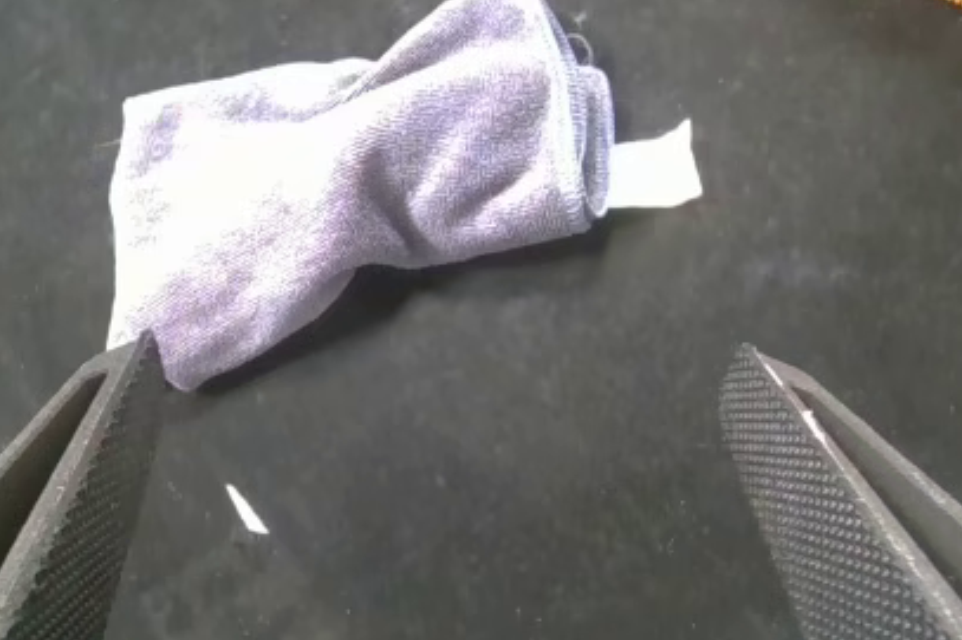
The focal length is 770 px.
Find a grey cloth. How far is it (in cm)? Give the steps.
Location: (414, 159)
Edge pixels: (116, 262), (594, 68)
Span in pixels = √((594 − 116)² + (262 − 68)²) = 516 px
Physical span ≈ 17.0 cm
Depth = focal length × physical span / span in pixels = 770 × 17.0 / 516 = 25.4 cm
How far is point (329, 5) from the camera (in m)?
0.31
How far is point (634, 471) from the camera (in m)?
0.22
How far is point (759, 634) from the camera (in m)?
0.19
